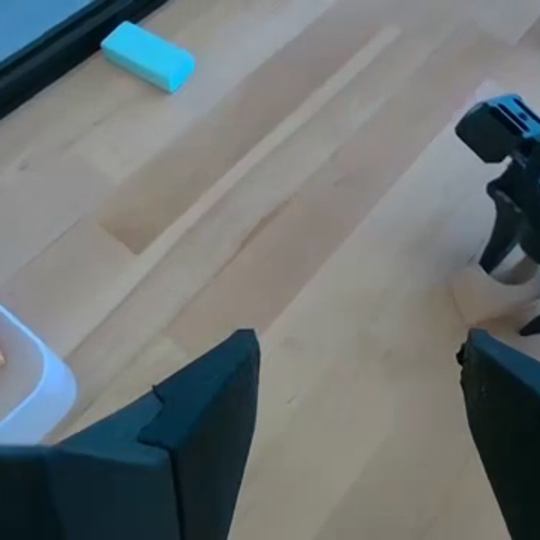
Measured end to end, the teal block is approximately 6.4 cm.
